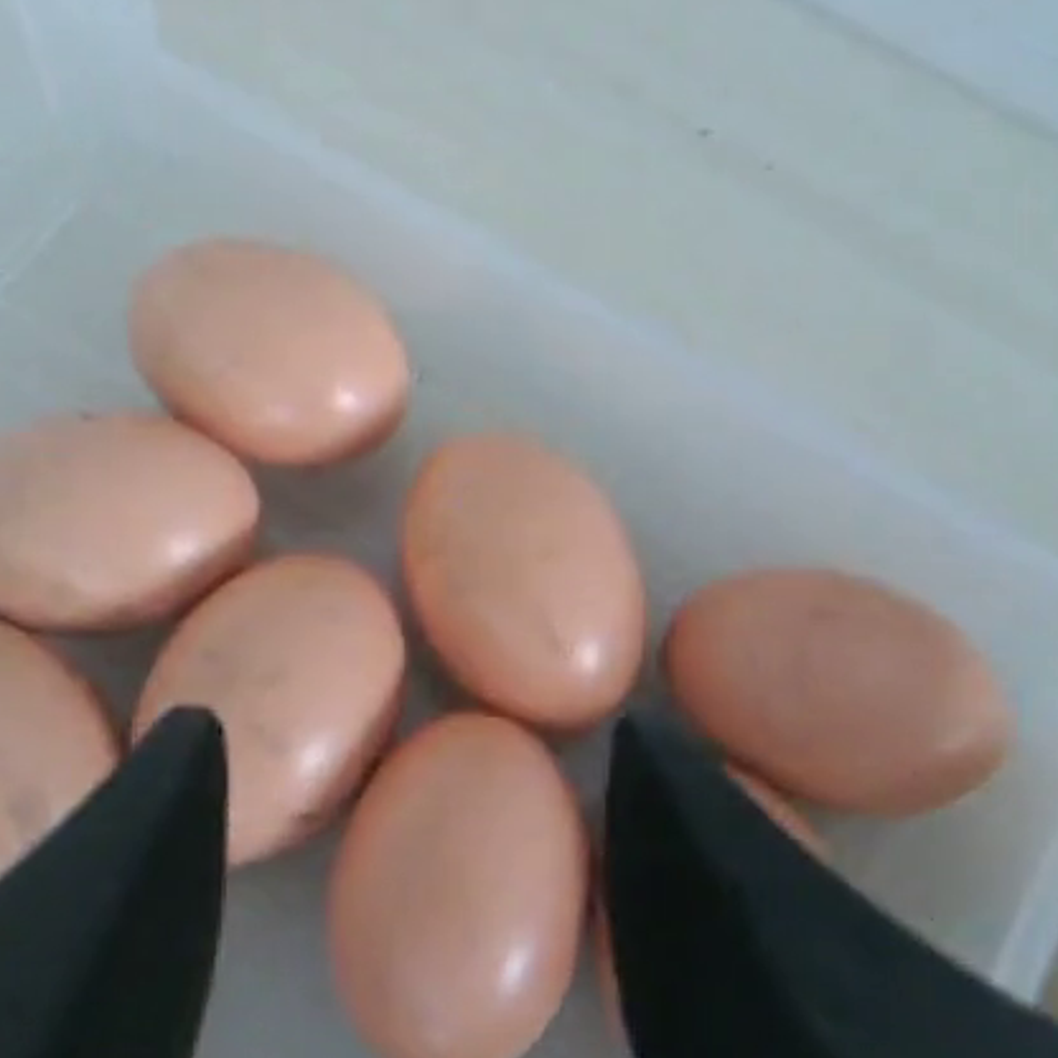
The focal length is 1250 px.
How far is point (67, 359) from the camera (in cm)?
28.0
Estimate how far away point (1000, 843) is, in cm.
24.5
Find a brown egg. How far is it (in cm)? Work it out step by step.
Position in the image: (461, 868)
Endpoints: (329, 900), (583, 900)
Apparent size = 583 - 329 = 254 px
True size ~ 4.1 cm
Depth = focal length * true size / apparent size = 1250 * 4.1 / 254 = 20.2 cm
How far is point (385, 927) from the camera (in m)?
0.194
